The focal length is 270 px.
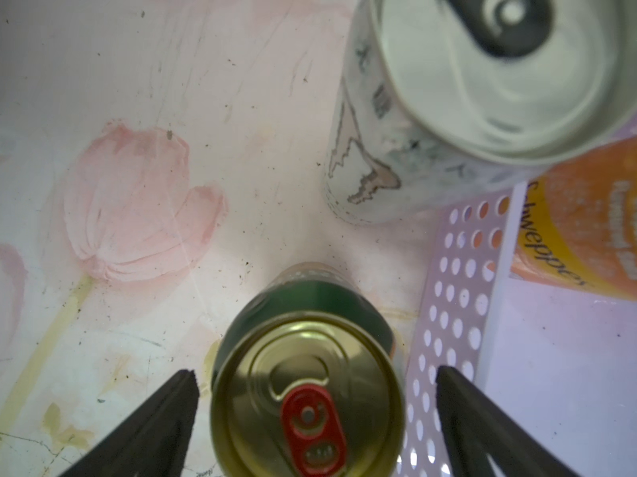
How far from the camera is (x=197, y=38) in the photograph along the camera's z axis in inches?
7.58

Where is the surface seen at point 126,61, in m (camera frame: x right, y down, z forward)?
(-0.140, -0.121, 0.191)

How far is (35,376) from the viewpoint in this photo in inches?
7.27

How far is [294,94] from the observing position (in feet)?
0.64

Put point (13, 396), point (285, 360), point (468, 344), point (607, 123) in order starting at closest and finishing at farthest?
point (607, 123) < point (285, 360) < point (468, 344) < point (13, 396)

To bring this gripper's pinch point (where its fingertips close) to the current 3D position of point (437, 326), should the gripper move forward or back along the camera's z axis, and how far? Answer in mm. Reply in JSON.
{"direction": "forward", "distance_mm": 62}

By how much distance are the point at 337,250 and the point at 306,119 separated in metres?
0.09

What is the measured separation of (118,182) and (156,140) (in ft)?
0.13

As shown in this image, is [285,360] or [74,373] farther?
[74,373]

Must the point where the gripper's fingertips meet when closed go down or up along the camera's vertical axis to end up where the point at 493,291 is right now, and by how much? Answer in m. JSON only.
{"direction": "up", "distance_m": 0.028}

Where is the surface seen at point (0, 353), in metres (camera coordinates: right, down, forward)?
(-0.220, 0.075, 0.184)

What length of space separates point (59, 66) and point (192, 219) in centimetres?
14.3

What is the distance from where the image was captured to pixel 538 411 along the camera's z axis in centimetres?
19.2

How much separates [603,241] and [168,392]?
0.523 feet

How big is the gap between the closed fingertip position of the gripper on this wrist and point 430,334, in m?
0.10

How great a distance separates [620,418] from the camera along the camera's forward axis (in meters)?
0.19

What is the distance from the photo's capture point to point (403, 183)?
0.07 m

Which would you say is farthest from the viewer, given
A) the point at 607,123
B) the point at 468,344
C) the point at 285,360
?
the point at 468,344

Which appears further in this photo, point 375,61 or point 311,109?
point 311,109

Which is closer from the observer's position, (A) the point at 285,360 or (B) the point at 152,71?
(A) the point at 285,360

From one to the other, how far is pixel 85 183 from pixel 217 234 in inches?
3.93

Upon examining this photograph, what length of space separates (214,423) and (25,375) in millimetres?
208

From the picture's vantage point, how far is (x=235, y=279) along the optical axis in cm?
19.0

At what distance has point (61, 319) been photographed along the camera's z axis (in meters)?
0.19

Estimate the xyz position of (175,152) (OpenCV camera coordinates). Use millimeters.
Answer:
(-103, -58, 190)

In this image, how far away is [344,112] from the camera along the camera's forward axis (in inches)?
2.82

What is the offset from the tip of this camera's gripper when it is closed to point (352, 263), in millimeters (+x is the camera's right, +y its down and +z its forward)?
(25, -32, 96)
